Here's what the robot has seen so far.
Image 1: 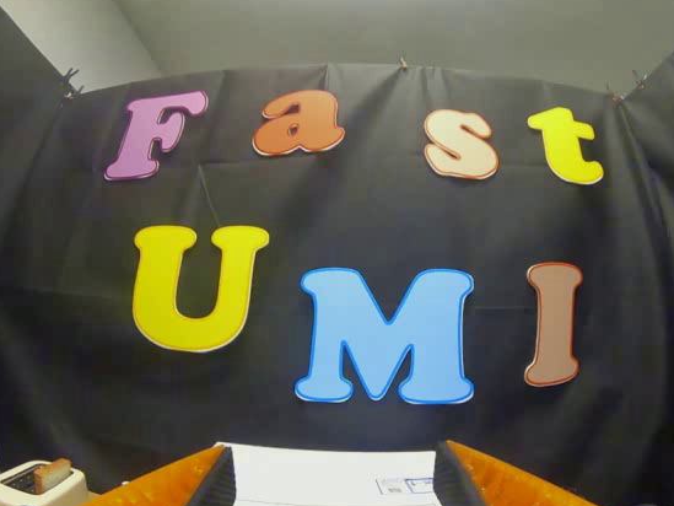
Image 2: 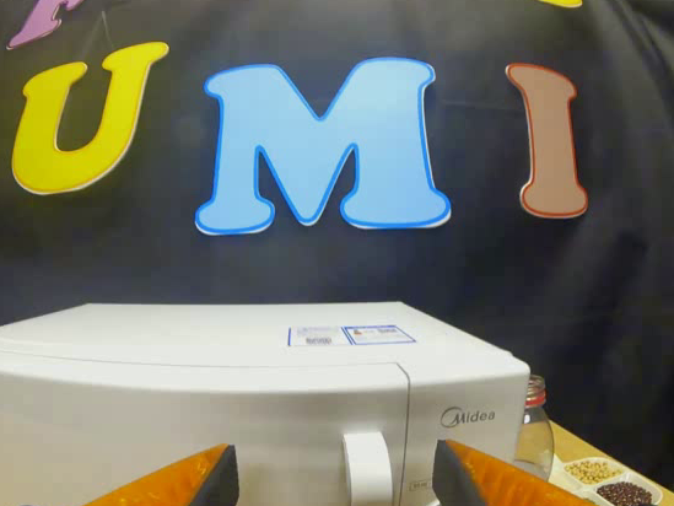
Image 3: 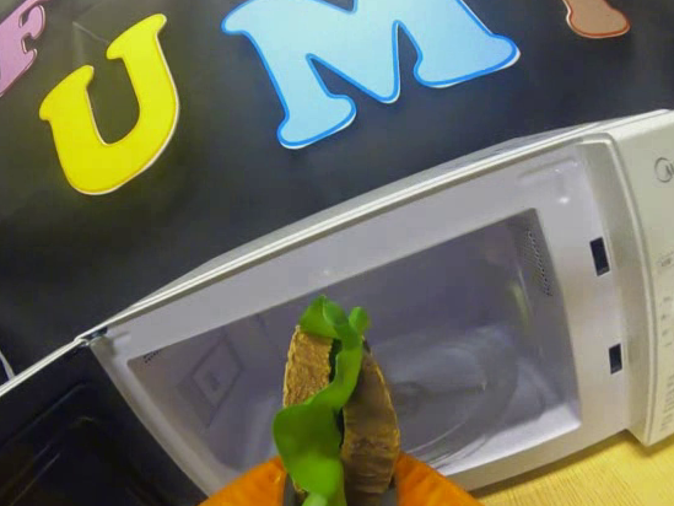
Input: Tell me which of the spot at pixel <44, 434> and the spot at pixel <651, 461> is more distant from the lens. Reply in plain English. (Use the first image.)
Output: It's the spot at pixel <44, 434>.
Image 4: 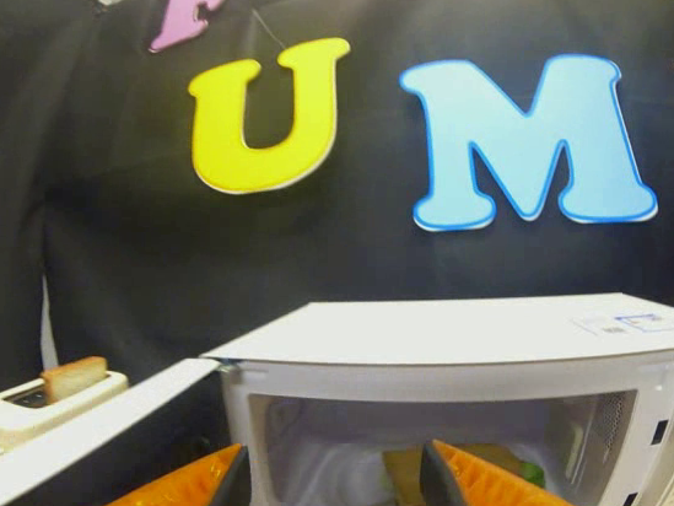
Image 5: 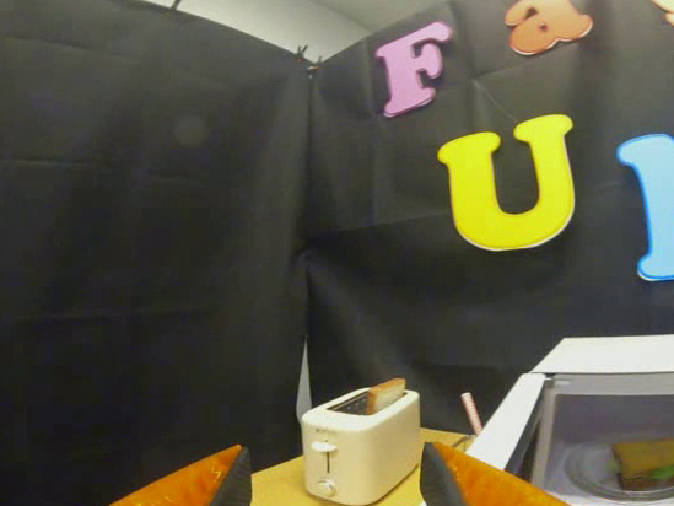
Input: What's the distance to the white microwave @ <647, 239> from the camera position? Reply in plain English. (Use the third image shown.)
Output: The camera is 157 mm from the white microwave @ <647, 239>.
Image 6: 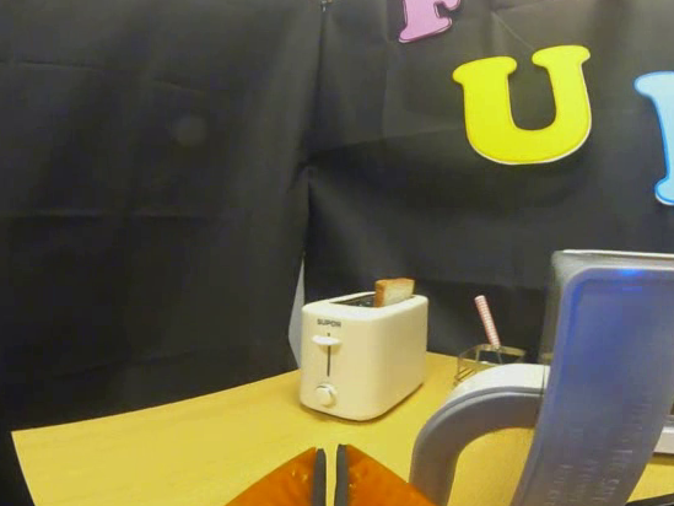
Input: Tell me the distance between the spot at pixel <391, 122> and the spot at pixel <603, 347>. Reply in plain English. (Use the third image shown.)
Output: 402 mm or so.
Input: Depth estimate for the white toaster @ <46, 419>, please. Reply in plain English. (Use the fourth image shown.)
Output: The white toaster @ <46, 419> sits about 281 mm away.
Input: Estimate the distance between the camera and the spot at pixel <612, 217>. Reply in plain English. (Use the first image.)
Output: Close to 832 mm.
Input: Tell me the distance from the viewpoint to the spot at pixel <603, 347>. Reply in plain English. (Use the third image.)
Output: Maybe 201 mm.
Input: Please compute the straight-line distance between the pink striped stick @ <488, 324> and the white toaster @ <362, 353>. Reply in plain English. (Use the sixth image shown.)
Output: ~195 mm
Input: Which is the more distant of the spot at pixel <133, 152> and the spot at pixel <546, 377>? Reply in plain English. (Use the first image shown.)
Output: The spot at pixel <133, 152> is farther.
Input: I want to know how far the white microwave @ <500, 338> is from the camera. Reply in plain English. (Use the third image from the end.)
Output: About 258 mm.
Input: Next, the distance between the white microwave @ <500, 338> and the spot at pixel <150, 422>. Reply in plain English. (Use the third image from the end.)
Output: Roughly 227 mm in a straight line.
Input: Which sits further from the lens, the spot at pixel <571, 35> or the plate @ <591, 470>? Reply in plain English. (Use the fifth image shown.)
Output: Probably the spot at pixel <571, 35>.
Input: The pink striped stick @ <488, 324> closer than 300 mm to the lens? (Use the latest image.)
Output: no
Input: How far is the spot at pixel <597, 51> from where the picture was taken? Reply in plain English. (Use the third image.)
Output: About 426 mm.
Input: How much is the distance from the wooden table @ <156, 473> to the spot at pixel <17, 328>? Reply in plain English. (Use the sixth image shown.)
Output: Around 515 mm.
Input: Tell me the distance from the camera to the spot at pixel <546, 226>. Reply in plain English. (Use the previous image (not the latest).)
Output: It's about 701 mm away.
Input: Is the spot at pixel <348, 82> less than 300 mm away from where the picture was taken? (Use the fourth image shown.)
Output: no
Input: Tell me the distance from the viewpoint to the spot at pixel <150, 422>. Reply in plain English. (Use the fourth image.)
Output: I'd say 157 mm.
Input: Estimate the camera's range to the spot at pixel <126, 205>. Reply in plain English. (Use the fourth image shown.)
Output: 712 mm.
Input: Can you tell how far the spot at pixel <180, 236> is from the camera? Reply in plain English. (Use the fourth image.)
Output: About 673 mm from the camera.
